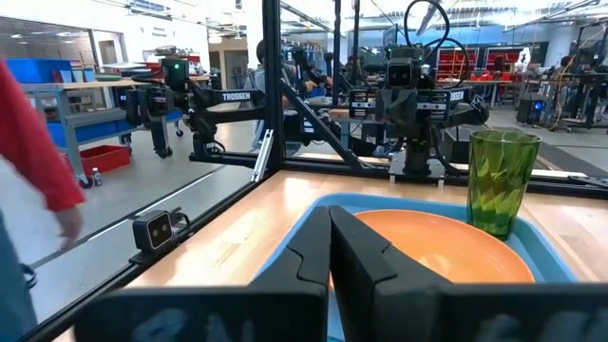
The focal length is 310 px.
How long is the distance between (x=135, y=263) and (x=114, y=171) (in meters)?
3.821

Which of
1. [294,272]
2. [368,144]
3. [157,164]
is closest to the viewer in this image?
[294,272]

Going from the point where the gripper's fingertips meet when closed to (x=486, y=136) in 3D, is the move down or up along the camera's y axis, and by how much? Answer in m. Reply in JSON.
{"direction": "up", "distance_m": 0.071}

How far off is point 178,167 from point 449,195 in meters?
3.612

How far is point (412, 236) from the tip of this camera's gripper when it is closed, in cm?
37.9

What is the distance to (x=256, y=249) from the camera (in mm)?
458

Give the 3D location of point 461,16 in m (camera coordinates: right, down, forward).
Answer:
(2.504, -2.446, 4.838)

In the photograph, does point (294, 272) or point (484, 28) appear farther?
point (484, 28)

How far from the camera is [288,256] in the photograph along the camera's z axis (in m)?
0.068

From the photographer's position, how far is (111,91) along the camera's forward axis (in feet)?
11.077

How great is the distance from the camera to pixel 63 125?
2896mm

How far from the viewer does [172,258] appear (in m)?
0.437

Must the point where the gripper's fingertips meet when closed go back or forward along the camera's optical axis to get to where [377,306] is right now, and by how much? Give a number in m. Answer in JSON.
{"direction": "back", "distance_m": 0.051}

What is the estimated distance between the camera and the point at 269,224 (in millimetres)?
531

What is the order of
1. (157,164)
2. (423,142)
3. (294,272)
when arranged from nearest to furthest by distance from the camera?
(294,272) → (423,142) → (157,164)

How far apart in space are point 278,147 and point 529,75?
18.352 ft

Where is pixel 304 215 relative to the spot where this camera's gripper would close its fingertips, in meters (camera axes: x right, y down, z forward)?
(-0.009, 0.057, 0.410)

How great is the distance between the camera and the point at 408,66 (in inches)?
22.63

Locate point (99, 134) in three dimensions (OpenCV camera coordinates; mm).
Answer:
(-2196, -388, 3274)

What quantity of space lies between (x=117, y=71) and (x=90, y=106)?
0.524 meters

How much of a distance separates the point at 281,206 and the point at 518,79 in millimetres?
5767

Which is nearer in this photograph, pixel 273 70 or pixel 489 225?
pixel 489 225

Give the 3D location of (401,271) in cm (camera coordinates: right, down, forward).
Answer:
(2.0, 2.0, 6.2)

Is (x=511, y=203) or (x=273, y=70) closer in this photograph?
(x=511, y=203)

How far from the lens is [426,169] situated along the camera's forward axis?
0.727 meters

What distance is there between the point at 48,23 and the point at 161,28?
1.406 metres

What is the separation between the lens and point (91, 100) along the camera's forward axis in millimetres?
3247
